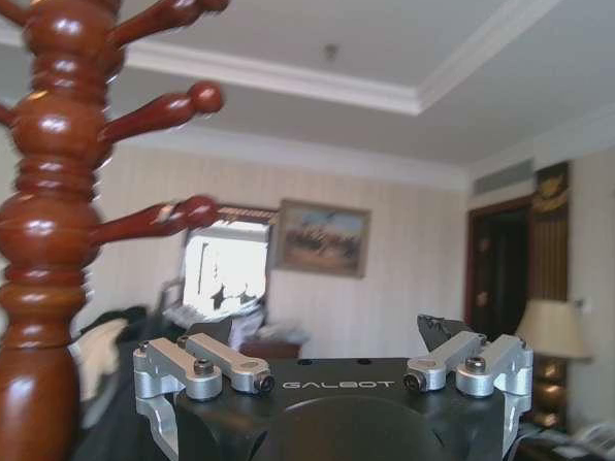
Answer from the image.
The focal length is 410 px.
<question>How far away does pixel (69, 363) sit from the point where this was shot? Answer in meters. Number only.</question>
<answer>0.354</answer>
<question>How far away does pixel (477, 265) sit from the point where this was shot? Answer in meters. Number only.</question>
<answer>3.702</answer>
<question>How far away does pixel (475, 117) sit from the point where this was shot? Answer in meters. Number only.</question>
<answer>2.774</answer>
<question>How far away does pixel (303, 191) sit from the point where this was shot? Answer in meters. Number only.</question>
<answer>3.605</answer>
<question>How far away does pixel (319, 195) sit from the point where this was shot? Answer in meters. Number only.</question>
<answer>3.629</answer>
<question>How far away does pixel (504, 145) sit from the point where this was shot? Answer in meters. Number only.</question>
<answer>3.263</answer>
